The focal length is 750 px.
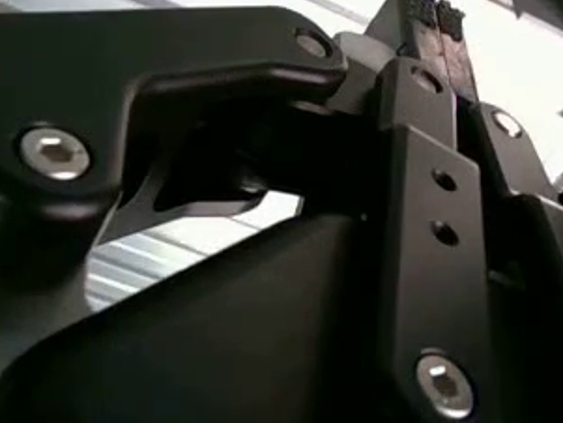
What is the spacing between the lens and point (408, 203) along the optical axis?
92 mm

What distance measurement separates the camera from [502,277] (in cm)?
10.4

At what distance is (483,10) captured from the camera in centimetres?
34.7

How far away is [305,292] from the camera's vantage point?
8.4 centimetres

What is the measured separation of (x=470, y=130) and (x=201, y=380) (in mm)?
80

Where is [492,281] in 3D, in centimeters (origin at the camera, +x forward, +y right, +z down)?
(10.1, 2.9, 1.0)

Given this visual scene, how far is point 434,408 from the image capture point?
0.067 m

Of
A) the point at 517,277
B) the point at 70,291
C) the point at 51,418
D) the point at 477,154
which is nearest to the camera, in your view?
the point at 51,418

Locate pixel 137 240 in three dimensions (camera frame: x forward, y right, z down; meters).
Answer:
(0.487, -0.090, 0.018)

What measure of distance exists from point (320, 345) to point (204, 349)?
13 millimetres

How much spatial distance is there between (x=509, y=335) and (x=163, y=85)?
5.4 centimetres

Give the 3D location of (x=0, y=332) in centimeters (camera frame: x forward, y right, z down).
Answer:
(7.4, -2.6, 1.1)

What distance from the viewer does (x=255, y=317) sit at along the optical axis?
78mm

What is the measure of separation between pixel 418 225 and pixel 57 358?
0.044 meters

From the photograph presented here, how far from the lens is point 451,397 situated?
0.070m

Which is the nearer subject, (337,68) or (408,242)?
(408,242)

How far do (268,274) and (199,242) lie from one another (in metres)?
0.403

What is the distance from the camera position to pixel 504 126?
133 millimetres

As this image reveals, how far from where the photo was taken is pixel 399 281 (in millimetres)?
79

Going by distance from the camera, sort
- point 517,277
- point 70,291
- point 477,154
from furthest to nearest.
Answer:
1. point 477,154
2. point 517,277
3. point 70,291

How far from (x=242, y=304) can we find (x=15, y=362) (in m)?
0.023

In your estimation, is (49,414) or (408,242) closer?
(49,414)
